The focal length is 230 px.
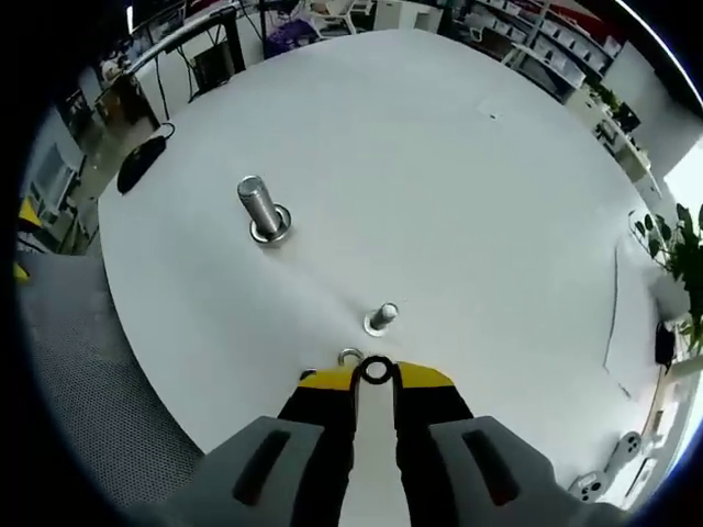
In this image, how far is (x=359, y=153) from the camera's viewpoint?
0.232m

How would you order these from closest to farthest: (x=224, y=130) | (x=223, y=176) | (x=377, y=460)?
(x=377, y=460) → (x=223, y=176) → (x=224, y=130)

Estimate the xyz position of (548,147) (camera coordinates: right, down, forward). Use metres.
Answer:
(0.351, -0.223, 0.304)

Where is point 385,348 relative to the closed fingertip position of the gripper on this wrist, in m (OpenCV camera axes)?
(0.002, 0.009, 0.038)

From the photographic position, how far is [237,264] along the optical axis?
178mm

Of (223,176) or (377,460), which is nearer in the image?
(377,460)

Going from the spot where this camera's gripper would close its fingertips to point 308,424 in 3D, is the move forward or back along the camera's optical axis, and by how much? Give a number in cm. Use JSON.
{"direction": "back", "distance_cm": 7.2}

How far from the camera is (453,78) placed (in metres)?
0.349

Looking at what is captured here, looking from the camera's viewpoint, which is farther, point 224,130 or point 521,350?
point 224,130

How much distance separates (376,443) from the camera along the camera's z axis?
138 mm

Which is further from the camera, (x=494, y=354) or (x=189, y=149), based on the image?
(x=189, y=149)

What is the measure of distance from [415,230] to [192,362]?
232mm

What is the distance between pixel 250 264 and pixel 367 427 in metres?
0.162

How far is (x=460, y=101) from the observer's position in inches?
12.11

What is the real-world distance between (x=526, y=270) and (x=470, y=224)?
0.260 feet

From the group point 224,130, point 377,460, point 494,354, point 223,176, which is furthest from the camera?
point 224,130

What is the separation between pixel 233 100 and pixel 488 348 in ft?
1.605

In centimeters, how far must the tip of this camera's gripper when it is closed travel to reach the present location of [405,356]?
4.4

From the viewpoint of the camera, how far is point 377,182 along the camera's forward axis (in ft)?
0.716

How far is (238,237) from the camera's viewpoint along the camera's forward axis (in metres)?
0.187

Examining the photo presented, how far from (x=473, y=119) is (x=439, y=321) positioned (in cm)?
31.7

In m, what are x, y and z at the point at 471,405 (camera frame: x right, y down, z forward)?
(0.087, 0.119, 0.152)

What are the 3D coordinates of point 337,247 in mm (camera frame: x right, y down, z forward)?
(-24, -13, 191)

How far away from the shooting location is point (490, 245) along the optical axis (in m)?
0.206

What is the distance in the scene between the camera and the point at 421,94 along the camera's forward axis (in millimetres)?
298

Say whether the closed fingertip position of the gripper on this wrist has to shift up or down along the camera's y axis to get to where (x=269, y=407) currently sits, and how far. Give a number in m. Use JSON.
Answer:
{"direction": "down", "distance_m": 0.056}

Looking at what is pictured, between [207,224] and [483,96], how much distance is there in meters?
0.518
